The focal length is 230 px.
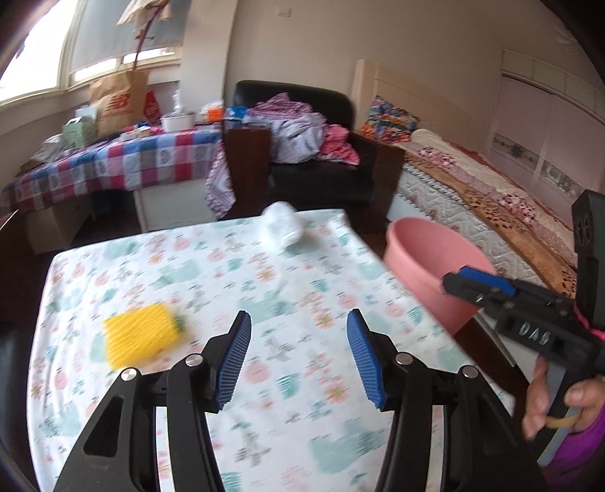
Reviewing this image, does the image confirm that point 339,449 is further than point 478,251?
No

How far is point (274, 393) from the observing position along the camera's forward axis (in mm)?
179

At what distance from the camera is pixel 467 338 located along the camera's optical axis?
0.83 metres

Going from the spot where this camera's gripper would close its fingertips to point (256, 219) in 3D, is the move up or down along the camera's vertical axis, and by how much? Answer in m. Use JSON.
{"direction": "up", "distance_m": 0.095}

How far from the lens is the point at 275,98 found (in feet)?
3.75

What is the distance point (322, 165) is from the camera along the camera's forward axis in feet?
3.60

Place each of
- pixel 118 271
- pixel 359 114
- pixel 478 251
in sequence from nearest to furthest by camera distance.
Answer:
pixel 118 271 < pixel 478 251 < pixel 359 114

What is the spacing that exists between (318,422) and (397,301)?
0.603 ft

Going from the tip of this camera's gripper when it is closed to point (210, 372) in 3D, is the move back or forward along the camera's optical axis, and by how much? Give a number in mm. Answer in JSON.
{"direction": "back", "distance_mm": 59}

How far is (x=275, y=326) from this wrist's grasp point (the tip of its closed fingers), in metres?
0.12

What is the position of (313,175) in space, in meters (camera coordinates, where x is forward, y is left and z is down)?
(1.021, -0.057, -0.375)

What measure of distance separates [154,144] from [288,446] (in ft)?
3.24

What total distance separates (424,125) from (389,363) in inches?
86.44

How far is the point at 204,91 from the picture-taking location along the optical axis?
1.06 metres

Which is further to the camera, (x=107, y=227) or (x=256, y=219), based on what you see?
(x=107, y=227)

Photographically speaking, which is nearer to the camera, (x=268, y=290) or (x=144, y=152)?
(x=268, y=290)

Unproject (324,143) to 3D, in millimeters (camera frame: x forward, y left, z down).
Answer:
(1110, -124, -593)

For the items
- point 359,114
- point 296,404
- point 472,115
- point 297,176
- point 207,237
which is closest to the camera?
point 296,404

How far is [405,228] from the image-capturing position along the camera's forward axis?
1.330 feet

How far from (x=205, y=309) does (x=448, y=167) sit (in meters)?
1.39

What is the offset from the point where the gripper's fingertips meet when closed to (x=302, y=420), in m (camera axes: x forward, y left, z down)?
(0.031, -0.001, 0.102)

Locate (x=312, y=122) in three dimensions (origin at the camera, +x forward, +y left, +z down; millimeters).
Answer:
(1090, -64, -717)

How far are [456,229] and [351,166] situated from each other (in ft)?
2.11

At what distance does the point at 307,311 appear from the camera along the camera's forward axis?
0.26 metres

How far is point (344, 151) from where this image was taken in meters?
1.19

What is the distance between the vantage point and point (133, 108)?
0.80m

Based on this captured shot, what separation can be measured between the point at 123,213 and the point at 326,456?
1.63 m
